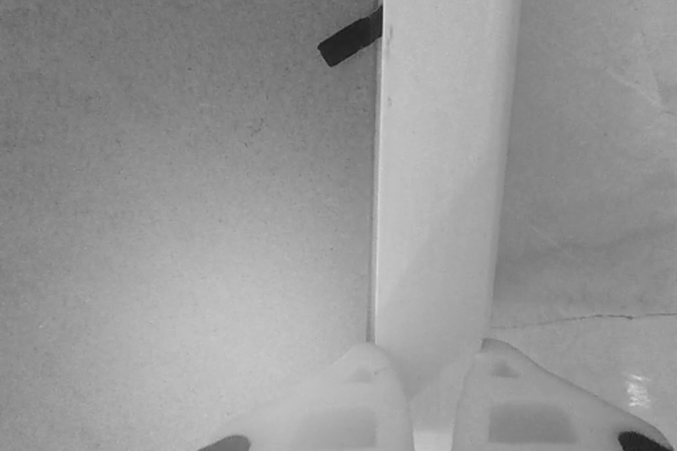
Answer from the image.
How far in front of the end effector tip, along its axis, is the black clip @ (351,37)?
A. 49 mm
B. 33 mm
B. 33 mm
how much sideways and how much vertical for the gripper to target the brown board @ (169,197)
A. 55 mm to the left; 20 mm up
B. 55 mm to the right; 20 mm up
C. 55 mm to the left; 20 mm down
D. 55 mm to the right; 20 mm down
A. 55 mm to the left; 20 mm up
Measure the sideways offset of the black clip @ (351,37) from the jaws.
13 mm to the left
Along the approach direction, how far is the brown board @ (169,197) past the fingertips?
32 mm
